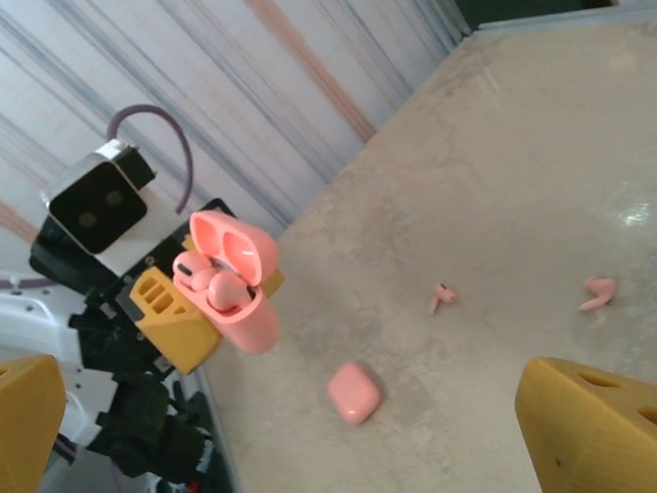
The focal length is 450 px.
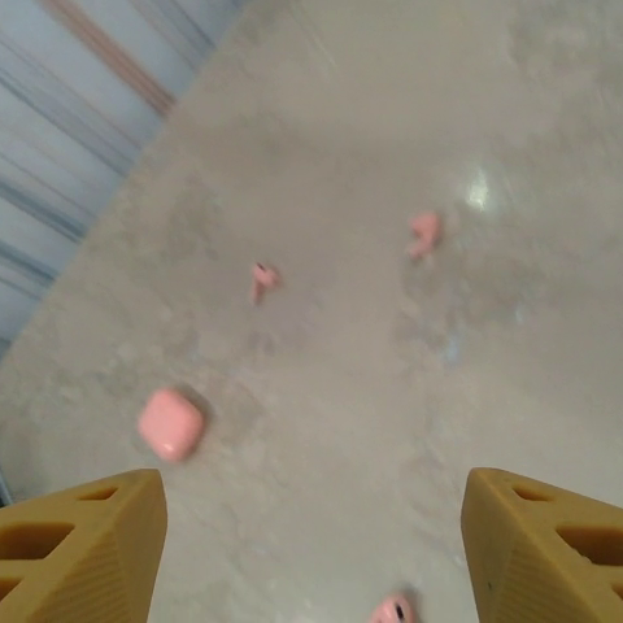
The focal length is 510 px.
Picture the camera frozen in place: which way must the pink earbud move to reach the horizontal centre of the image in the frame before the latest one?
left

